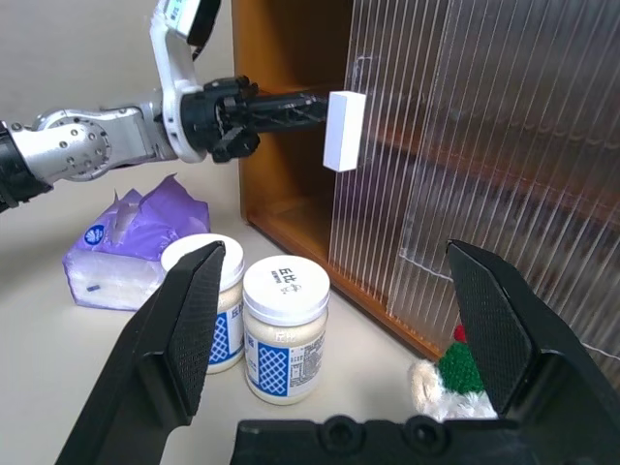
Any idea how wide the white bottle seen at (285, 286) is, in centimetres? 4.9 centimetres
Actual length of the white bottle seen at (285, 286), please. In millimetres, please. 98 millimetres
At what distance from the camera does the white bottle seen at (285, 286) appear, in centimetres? 23.3 centimetres
